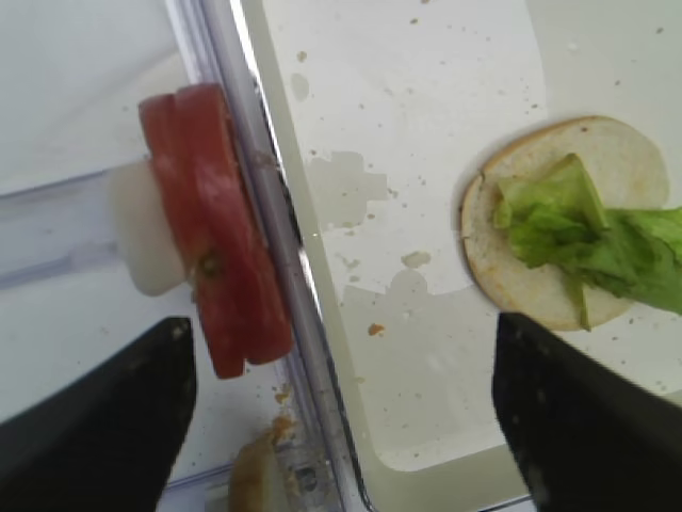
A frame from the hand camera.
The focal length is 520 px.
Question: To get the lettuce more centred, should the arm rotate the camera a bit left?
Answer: no

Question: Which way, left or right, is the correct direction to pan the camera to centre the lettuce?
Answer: right

